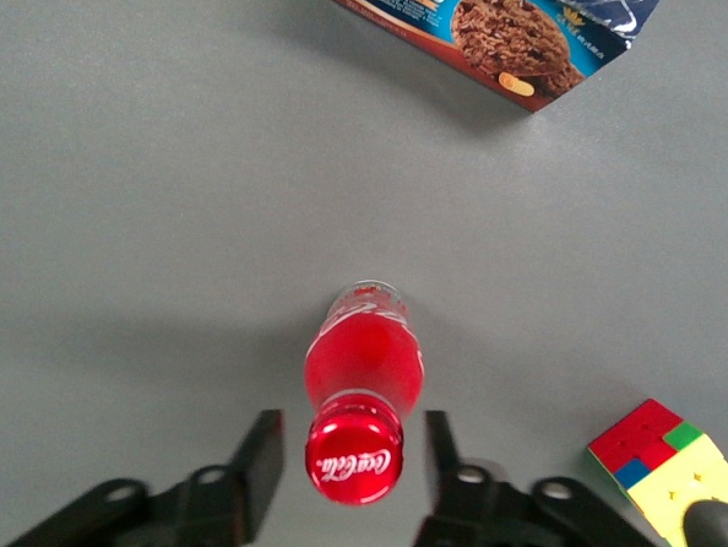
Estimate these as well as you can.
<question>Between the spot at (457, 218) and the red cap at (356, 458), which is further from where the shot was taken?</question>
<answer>The spot at (457, 218) is more distant.</answer>
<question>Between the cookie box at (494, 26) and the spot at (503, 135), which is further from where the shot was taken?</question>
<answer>The spot at (503, 135) is more distant.</answer>
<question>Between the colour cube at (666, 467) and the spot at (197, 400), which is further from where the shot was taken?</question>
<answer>The spot at (197, 400) is more distant.</answer>
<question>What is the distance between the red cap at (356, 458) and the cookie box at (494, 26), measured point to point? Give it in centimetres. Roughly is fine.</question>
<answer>Approximately 21 cm.</answer>
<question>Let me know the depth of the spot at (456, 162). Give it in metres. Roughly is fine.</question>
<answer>0.30 m or so.</answer>
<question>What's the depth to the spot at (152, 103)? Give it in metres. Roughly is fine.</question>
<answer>Close to 0.30 m.</answer>
